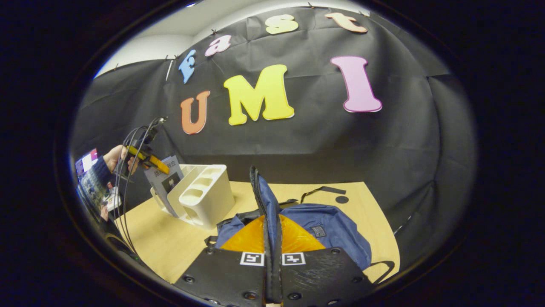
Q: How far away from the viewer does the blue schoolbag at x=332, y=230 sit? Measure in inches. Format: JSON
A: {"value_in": 12.2}
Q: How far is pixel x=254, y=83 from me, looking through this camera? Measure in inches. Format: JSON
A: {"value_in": 22.0}
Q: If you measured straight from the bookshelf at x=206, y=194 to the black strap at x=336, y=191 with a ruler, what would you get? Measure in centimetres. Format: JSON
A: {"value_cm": 52.0}
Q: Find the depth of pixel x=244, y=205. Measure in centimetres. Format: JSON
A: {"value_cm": 55.0}
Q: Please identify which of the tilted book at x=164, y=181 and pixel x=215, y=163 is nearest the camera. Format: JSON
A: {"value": "tilted book at x=164, y=181"}
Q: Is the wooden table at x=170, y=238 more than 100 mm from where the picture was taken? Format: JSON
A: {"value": true}
